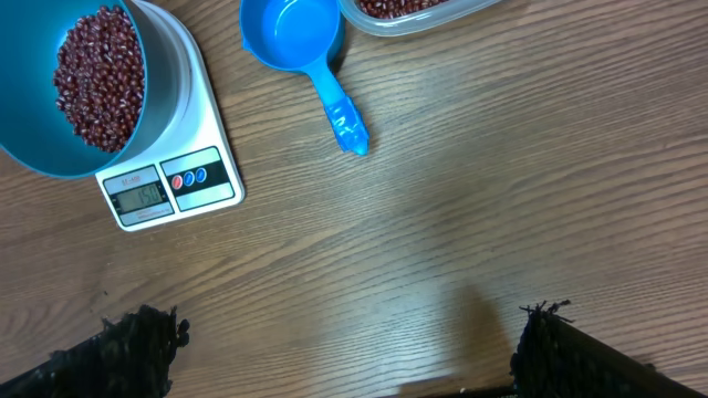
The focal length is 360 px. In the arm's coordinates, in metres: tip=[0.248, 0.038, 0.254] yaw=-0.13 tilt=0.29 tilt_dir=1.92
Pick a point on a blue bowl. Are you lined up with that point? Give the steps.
Blue bowl: pixel (40, 142)
Where the gripper would land: (389, 189)
Gap right in the image ≈ -0.306 m
Gap up in the image ≈ 0.045 m
Image right, in the arm's axes = (cos(yaw), sin(yaw)) = (cos(-0.13), sin(-0.13)) = (0.992, -0.130)
Image up, in the arm's axes = (-sin(yaw), cos(yaw)) = (0.130, 0.992)
Move = gap right * image right + gap up * image up = -0.306 * (0.992, -0.130) + 0.045 * (0.130, 0.992) = (-0.298, 0.084) m
Goal = tip + move = (0.248, 0.038) + (-0.298, 0.084) = (-0.050, 0.122) m
Length of the move = sqrt((-0.298)^2 + 0.084^2) = 0.310 m
Lined up (within 0.02 m)? 0.310 >= 0.02, so no
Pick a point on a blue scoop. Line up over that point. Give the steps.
Blue scoop: pixel (291, 28)
Where the gripper would land: (389, 189)
Gap right in the image ≈ -0.096 m
Gap up in the image ≈ 0.152 m
Image right, in the arm's axes = (cos(yaw), sin(yaw)) = (cos(-0.13), sin(-0.13)) = (0.992, -0.130)
Image up, in the arm's axes = (-sin(yaw), cos(yaw)) = (0.130, 0.992)
Move = gap right * image right + gap up * image up = -0.096 * (0.992, -0.130) + 0.152 * (0.130, 0.992) = (-0.075, 0.163) m
Goal = tip + move = (0.248, 0.038) + (-0.075, 0.163) = (0.173, 0.201) m
Length of the move = sqrt((-0.075)^2 + 0.163^2) = 0.179 m
Lined up already (within 0.02 m)? 0.179 >= 0.02, so no
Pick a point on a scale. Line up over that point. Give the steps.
Scale: pixel (175, 182)
Where the gripper would land: (389, 189)
Gap right in the image ≈ -0.219 m
Gap up in the image ≈ 0.003 m
Image right, in the arm's axes = (cos(yaw), sin(yaw)) = (cos(-0.13), sin(-0.13)) = (0.992, -0.130)
Image up, in the arm's axes = (-sin(yaw), cos(yaw)) = (0.130, 0.992)
Move = gap right * image right + gap up * image up = -0.219 * (0.992, -0.130) + 0.003 * (0.130, 0.992) = (-0.217, 0.031) m
Goal = tip + move = (0.248, 0.038) + (-0.217, 0.031) = (0.031, 0.069) m
Length of the move = sqrt((-0.217)^2 + 0.031^2) = 0.219 m
Lined up already (within 0.02 m)? 0.219 >= 0.02, so no
